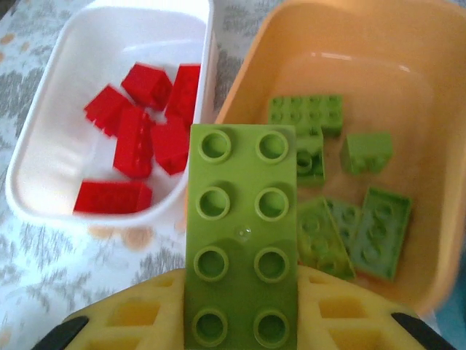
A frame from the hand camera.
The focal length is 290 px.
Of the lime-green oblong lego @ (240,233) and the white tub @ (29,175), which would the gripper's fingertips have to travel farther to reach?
white tub
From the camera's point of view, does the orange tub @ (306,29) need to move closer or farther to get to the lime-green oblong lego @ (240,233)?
closer
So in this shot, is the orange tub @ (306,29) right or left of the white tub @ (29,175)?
right
